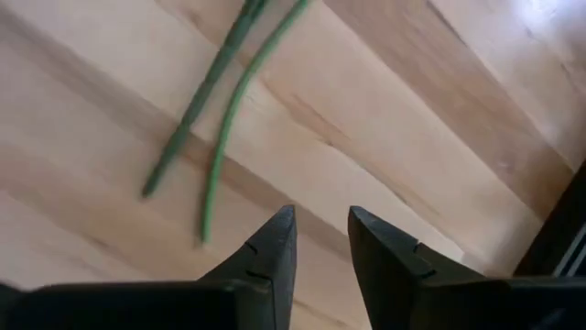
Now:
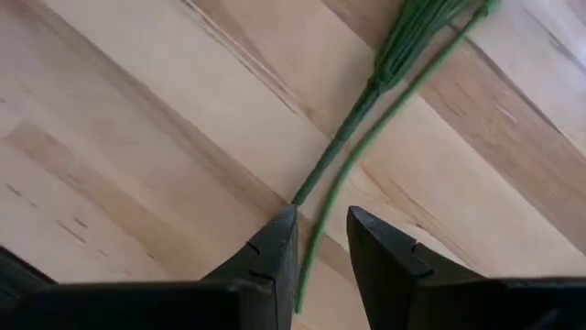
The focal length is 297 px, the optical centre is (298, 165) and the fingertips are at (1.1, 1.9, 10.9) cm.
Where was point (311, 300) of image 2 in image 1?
[218, 227]
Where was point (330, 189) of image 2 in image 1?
[227, 107]
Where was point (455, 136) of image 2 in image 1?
[361, 46]
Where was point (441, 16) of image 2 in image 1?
out of view
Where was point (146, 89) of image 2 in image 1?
out of view
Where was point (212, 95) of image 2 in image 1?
out of view
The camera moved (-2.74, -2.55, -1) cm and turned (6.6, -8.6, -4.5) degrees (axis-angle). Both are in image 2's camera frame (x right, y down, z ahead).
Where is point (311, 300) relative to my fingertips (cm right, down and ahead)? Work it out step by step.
Match in image 1: (218, 227)
Lens distortion: small
With the camera's turn undone = (218, 227) rotated by (-6.6, 8.6, 4.5) degrees = (257, 256)
Shift in x = 257 - 311 = -54 px
Pixels from centre = 257 - 298 = -41 px
Depth = (focal length * move right - pixels from centre * move ahead) / shift = (297 * (-2.74) - (-41) * (-1)) / (-54) = (-813.78 - 41) / (-54) = -854.78 / (-54) = 15.8 cm
Right of the camera = (x - centre x) * depth / focal length = (311 - 298) * 15.8 / 297 = 0.7 cm
Down from the camera = (y - centre y) * depth / focal length = (300 - 165) * 15.8 / 297 = 7.2 cm
From the fingertips = (right, down, depth) - fingertips = (0.7, 7.2, 15.8) - (1.1, 1.9, 10.9) = (-0.4, 5.3, 4.9) cm
If I closed now, would that point be between the fingertips? no
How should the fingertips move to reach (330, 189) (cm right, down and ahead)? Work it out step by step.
Match in image 1: (227, 107)
Lens distortion: small
With the camera's turn undone = (227, 107) rotated by (-6.6, 8.6, 4.5) degrees = (277, 139)
Shift in x = 277 - 330 = -53 px
Pixels from centre = 277 - 298 = -21 px
Depth = (focal length * move right - pixels from centre * move ahead) / shift = (297 * (-2.74) - (-21) * (-1)) / (-53) = (-813.78 - 21) / (-53) = -834.78 / (-53) = 15.8 cm
Right of the camera = (x - centre x) * depth / focal length = (330 - 298) * 15.8 / 297 = 1.7 cm
Down from the camera = (y - centre y) * depth / focal length = (189 - 165) * 15.8 / 297 = 1.3 cm
From the fingertips = (right, down, depth) - fingertips = (1.7, 1.3, 15.8) - (1.1, 1.9, 10.9) = (0.6, -0.6, 4.9) cm
If I closed now, would that point be between the fingertips? no
